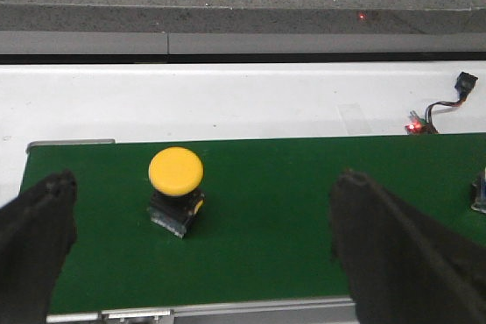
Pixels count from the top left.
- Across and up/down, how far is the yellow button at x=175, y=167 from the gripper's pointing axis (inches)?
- 1 inch to the left; 3 inches down
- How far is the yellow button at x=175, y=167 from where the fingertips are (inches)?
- 8 inches
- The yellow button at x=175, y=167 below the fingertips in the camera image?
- no
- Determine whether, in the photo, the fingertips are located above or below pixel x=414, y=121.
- below
